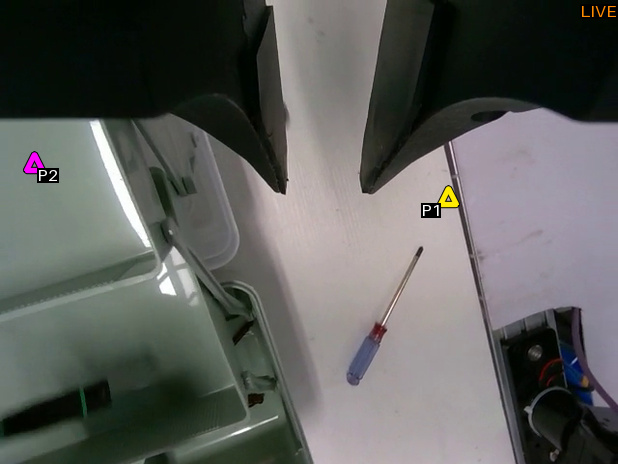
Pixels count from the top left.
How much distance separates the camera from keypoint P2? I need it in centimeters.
17.6

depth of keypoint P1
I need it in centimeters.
42.4

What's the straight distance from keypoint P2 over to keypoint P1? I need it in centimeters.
37.9

